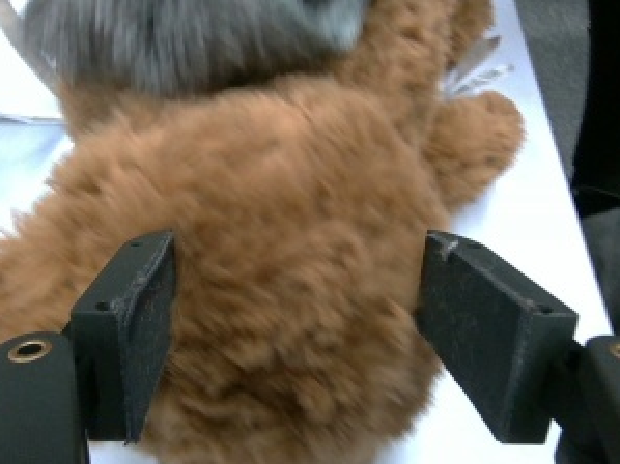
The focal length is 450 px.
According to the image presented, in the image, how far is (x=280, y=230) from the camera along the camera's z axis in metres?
0.112

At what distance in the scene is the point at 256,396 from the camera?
0.375 ft

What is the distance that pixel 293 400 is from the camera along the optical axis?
11.4 cm

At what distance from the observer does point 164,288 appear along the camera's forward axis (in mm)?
85

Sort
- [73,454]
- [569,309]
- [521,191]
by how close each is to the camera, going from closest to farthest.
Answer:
[73,454] → [569,309] → [521,191]

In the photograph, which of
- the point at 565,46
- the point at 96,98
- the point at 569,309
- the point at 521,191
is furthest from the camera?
the point at 565,46

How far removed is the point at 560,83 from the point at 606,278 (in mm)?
1098

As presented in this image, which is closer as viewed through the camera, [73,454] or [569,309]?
[73,454]

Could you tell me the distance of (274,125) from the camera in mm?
117

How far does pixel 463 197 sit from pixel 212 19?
137 mm

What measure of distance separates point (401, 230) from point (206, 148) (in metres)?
0.053

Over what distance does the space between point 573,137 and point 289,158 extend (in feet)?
3.996

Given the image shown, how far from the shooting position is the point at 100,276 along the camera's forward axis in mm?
72

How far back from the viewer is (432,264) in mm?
100

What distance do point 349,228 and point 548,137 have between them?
0.626ft

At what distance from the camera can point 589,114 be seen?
432 mm

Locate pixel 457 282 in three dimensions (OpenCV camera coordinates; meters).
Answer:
(0.028, 0.010, 0.091)

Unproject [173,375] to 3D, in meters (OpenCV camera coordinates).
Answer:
(-0.030, 0.031, 0.095)

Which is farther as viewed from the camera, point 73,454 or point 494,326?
point 494,326

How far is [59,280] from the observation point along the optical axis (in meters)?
0.092

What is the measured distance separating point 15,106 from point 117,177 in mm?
275

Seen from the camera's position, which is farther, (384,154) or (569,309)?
(384,154)

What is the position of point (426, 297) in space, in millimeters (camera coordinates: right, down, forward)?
(25, 14, 102)
